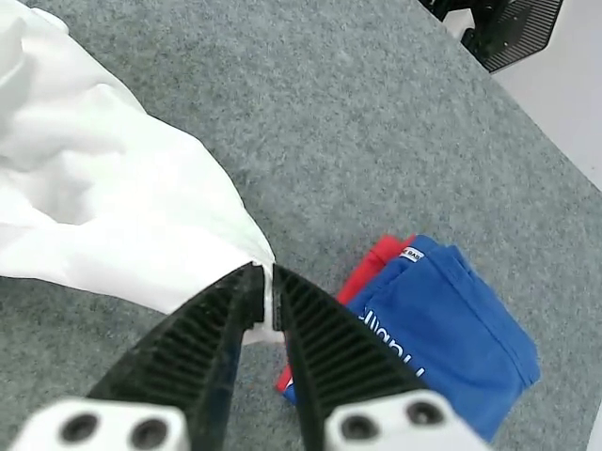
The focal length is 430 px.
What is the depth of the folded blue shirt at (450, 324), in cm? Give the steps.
True span ≈ 17.9 cm
Endpoints: (371, 249), (522, 392)
Span in the image = √((522 − 371)² + (392 − 249)²) = 208 px
Distance from the camera = focal length × true span / span in the image = 430 × 17.9 / 208 = 37.0 cm
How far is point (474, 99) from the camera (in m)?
0.463
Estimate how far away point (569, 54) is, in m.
1.020
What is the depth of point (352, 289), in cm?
36.5
